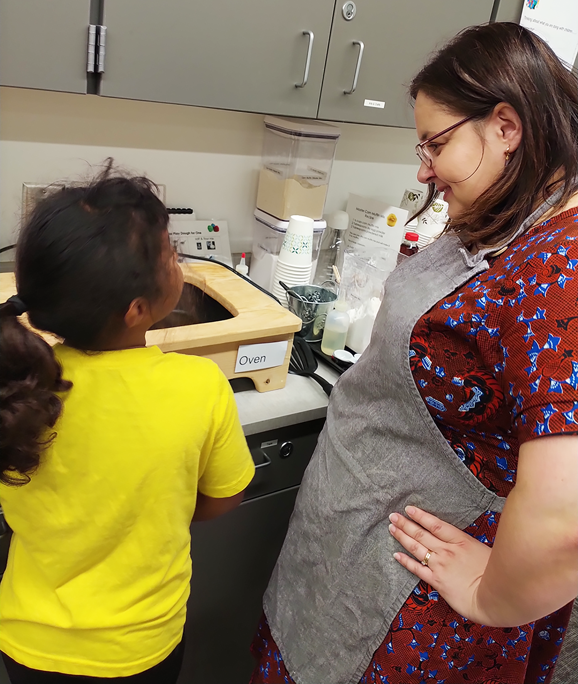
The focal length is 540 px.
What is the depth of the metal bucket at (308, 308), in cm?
131.9
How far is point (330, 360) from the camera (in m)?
1.256
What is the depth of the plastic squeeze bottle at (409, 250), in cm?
168.5
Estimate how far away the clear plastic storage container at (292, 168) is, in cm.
151.7
